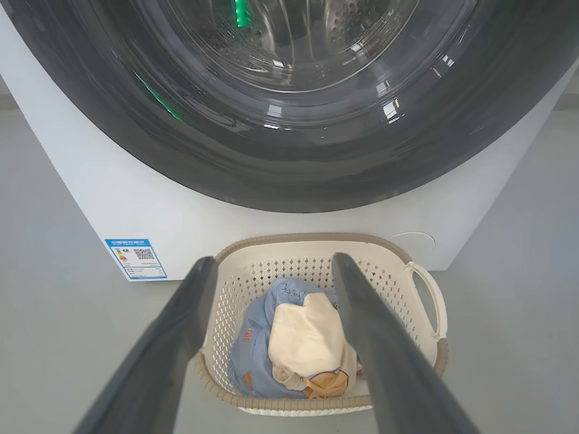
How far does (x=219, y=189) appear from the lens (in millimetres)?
331

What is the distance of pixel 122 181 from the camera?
35.5cm

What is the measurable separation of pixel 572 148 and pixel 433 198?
0.847 m

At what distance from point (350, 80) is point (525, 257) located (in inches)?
21.37

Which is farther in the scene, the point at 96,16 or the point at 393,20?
the point at 393,20

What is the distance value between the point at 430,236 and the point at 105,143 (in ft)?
1.548

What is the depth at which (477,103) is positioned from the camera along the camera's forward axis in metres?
0.273

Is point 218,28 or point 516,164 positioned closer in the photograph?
point 218,28

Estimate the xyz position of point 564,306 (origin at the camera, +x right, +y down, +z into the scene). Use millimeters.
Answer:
(487, 159, 519)

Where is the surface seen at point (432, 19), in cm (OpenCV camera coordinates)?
(13.3, -18.5, 26.8)

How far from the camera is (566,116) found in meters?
1.047

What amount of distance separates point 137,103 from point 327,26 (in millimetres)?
203

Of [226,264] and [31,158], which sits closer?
[226,264]

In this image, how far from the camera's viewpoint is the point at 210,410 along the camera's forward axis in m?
0.402

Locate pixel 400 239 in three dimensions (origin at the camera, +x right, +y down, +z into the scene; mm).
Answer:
(176, 35, 477)

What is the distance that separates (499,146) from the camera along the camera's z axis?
35.2cm

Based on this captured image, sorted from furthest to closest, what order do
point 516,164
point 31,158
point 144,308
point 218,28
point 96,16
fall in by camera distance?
point 31,158, point 144,308, point 516,164, point 218,28, point 96,16

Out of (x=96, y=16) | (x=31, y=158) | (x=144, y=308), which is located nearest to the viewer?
(x=96, y=16)

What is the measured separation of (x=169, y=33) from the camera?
0.260 m

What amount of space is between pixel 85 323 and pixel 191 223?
10.55 inches

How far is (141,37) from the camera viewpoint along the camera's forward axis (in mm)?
248

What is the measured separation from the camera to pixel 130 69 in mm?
255

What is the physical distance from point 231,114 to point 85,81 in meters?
0.134
